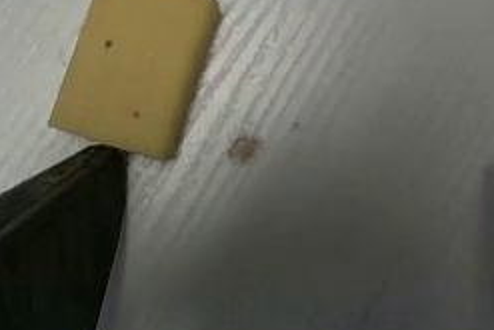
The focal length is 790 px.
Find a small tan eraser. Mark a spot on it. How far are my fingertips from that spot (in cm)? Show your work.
Where the fingertips would meet: pixel (306, 168), depth ≈ 14.9 cm
Small tan eraser: pixel (147, 31), depth ≈ 14.5 cm
Ahead = object depth - fingertip depth = 14.5 - 14.9 = -0.4 cm
Right of the fingertips ≈ -2.9 cm
Down from the fingertips ≈ -2.6 cm
Distance = sqrt(ahead^2 + right^2 + down^2) = sqrt((-0.4)^2 + (-2.9)^2 + (-2.6)^2) = 3.9 cm
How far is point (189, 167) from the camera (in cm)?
15.3
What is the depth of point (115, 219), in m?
0.146
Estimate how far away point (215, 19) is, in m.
0.152
